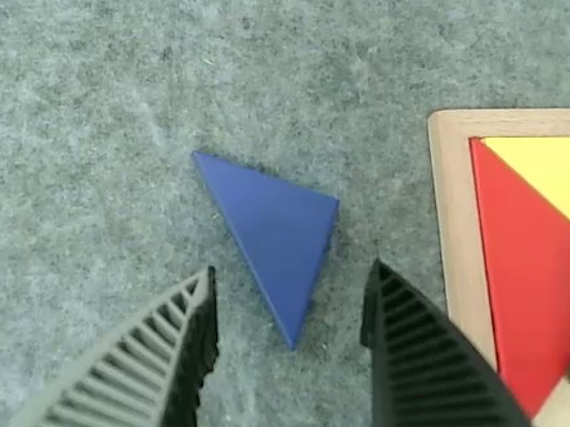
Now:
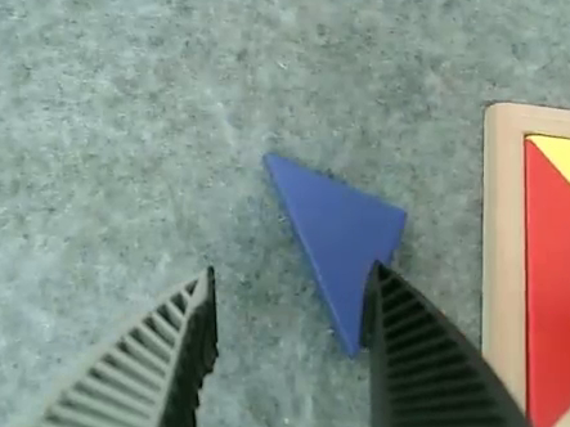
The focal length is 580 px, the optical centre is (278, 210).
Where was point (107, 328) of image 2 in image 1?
[42, 338]
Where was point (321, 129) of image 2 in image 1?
[250, 123]
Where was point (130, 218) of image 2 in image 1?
[60, 225]
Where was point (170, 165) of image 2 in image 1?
[99, 169]
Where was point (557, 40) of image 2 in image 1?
[483, 18]
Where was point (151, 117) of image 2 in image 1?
[76, 123]
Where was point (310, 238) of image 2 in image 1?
[243, 233]
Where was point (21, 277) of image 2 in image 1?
out of view
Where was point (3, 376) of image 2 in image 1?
out of view
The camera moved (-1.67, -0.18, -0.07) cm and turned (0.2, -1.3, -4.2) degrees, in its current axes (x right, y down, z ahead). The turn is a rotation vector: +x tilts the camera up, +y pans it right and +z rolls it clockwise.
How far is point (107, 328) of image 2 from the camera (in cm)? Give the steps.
In image 1: (42, 338)
Lens distortion: small
Without the rotation = (42, 338) rotated by (-0.2, 1.3, 4.2) degrees = (48, 322)
Shift in x = 48 - 107 = -59 px
Pixels from centre = 48 - 278 = -230 px
Depth = (focal length × move right - pixels from centre × move ahead) / shift = (580 × (-1.67) - (-230) × (-0.07)) / (-59) = (-968.6 - 16.1) / (-59) = -984.7 / (-59) = 16.7 cm
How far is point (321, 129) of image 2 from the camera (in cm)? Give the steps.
In image 1: (250, 123)
Lens distortion: small
Without the rotation = (250, 123) rotated by (-0.2, 1.3, 4.2) degrees = (270, 124)
Shift in x = 270 - 321 = -51 px
Pixels from centre = 270 - 278 = -8 px
Depth = (focal length × move right - pixels from centre × move ahead) / shift = (580 × (-1.67) - (-8) × (-0.07)) / (-51) = (-968.6 - 0.56) / (-51) = -969.16 / (-51) = 19.0 cm
